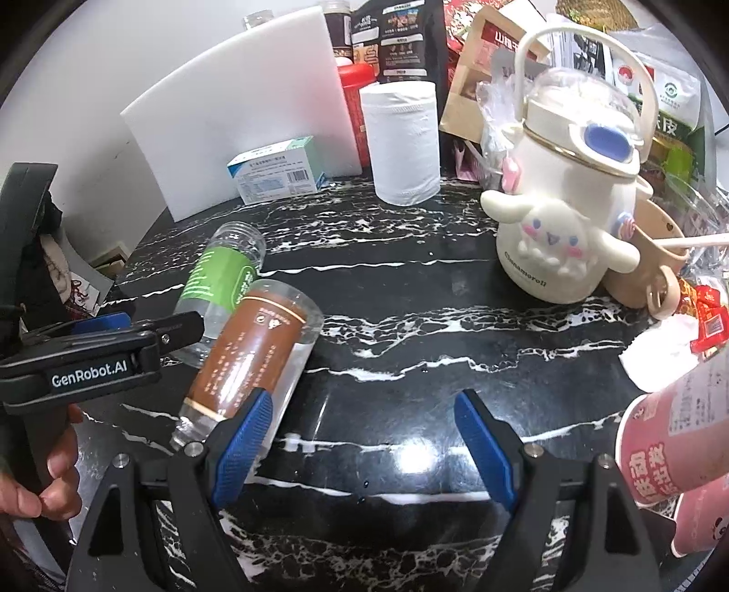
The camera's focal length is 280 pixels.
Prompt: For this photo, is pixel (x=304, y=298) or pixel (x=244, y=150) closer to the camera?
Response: pixel (x=304, y=298)

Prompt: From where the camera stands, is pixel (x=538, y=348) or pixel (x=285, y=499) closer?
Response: pixel (x=285, y=499)

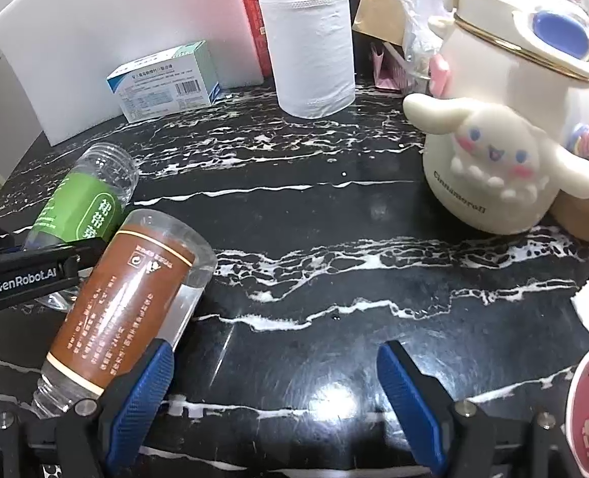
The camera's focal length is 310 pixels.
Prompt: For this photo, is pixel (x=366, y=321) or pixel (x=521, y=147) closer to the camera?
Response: pixel (x=521, y=147)

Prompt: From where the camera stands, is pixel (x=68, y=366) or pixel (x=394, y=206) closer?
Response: pixel (x=68, y=366)

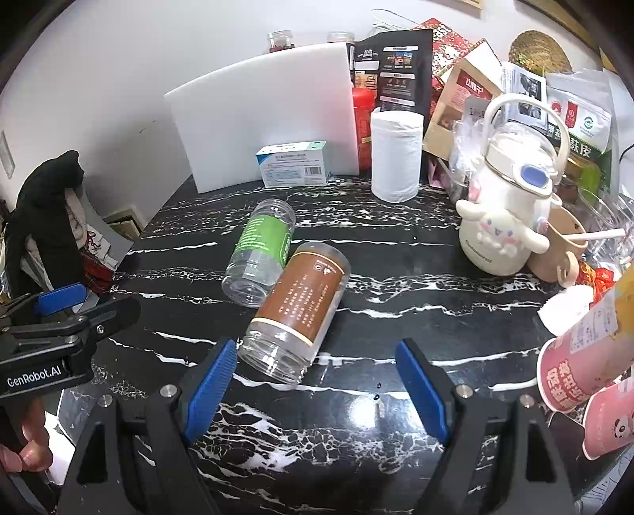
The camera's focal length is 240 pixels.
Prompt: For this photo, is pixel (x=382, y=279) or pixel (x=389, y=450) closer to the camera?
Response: pixel (x=389, y=450)

